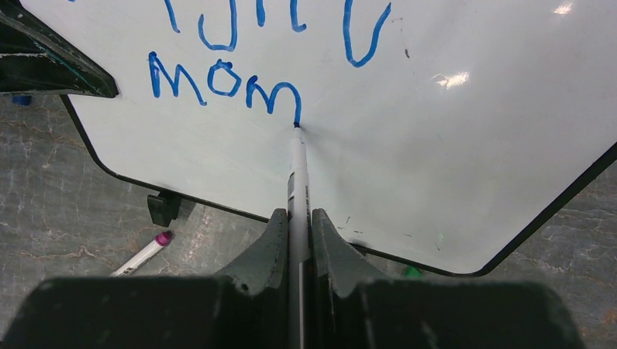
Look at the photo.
Q: Of pixel (615, 37) and pixel (555, 122), which one is farther from the camera? Tell me briefly.
A: pixel (555, 122)
Q: please estimate depth for pixel (369, 180)
Tell me briefly.
A: Estimated at 0.19 m.
Q: Which is the far one, pixel (429, 230) or pixel (520, 273)? Answer in a sentence.
A: I'd go with pixel (520, 273).
Q: I want to know how far pixel (483, 5) is from the camera. Tell me briefly.
A: 0.12 m from the camera.
Q: Can you tell if pixel (48, 189) is more than 0.1 m away from the camera? Answer yes or no.
A: Yes
Q: How much is the distance from pixel (555, 122) to pixel (483, 5)? Answer in a sentence.
A: It's about 0.06 m.
Q: Find the real distance, not the image one, between pixel (520, 273) and pixel (369, 180). Tell me briefly.
A: Around 0.16 m, point to point.
